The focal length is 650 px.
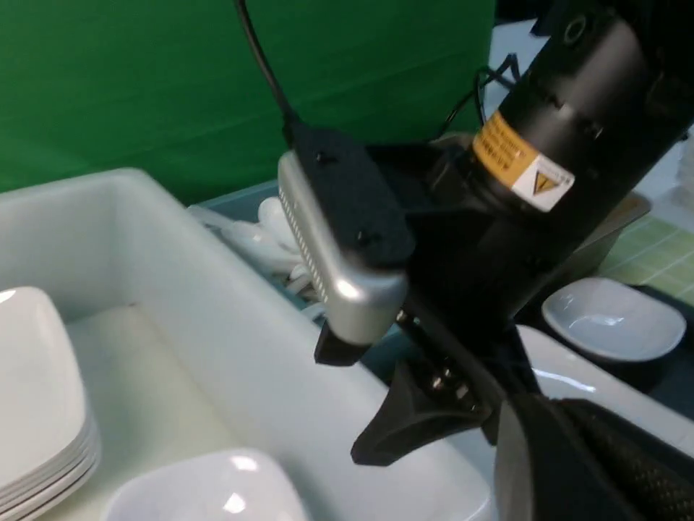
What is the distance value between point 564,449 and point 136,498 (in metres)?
0.385

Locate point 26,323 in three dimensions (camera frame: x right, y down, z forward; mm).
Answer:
(-289, 57, 575)

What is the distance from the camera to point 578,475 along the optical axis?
89mm

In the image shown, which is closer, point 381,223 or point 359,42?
point 381,223

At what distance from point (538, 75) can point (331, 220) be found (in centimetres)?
9.4

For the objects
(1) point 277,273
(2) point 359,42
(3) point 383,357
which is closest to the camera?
(3) point 383,357

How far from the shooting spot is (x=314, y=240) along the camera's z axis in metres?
0.225

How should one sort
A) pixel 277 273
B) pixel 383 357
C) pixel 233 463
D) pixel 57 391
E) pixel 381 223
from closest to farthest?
pixel 381 223
pixel 233 463
pixel 57 391
pixel 383 357
pixel 277 273

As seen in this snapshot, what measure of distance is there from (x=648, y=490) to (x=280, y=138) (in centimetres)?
76.2

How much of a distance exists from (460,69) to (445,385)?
0.765 metres

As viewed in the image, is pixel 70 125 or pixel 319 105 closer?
pixel 70 125

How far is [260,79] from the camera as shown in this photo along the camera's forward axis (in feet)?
2.496

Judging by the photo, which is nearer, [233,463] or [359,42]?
[233,463]

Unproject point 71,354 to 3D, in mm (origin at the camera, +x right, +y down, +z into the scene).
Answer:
(-232, 79, 538)

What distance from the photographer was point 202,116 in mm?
736

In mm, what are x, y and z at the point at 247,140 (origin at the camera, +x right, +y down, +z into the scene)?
(-120, -145, 787)

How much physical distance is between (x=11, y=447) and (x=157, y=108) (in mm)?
384

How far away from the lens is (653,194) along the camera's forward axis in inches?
40.46

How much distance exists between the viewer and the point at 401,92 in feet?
2.974

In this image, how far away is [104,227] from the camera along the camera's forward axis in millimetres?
670

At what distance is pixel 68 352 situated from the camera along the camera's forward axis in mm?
538

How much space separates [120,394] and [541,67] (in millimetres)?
491

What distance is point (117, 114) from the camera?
675mm
